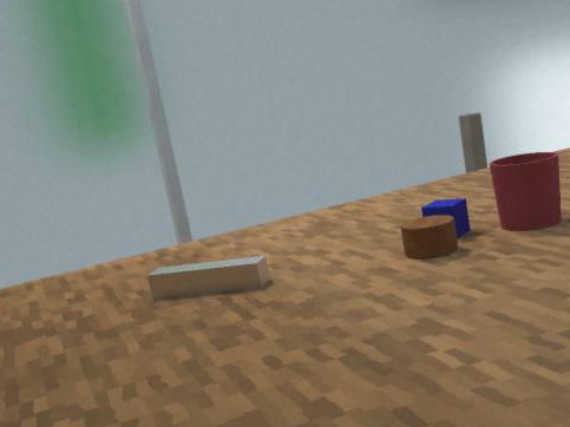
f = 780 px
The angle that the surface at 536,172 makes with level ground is 87°.
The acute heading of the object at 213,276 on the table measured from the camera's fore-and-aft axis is 72°.
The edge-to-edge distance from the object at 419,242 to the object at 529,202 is 2.2 in.
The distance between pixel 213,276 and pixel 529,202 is 11.3 in.
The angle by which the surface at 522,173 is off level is 87°.
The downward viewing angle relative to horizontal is 10°.
